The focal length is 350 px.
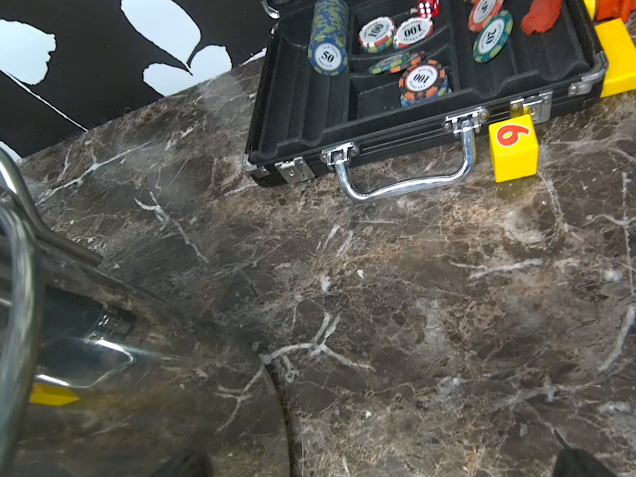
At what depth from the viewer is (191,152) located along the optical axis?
443 mm

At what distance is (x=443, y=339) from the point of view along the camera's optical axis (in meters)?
0.215

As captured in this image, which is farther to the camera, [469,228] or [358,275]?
[358,275]

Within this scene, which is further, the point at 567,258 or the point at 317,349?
the point at 317,349

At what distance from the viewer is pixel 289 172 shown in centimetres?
31.2

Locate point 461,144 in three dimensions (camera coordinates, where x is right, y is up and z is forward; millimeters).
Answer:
(106, 64, 247)

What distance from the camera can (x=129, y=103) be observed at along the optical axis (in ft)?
1.972

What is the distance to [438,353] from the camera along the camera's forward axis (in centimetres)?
21.3

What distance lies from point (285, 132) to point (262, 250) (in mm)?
109

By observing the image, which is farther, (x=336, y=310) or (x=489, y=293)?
(x=336, y=310)

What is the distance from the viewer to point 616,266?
0.184m

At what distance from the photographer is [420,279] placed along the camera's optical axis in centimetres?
24.2

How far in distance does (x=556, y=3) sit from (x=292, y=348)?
1.017 feet

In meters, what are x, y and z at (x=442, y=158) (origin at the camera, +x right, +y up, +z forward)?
(0.100, 0.059, 0.272)

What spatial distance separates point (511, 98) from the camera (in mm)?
228

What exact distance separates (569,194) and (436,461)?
179 millimetres

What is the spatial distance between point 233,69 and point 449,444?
18.50 inches

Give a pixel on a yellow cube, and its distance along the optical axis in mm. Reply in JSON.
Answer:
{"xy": [513, 146], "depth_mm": 216}
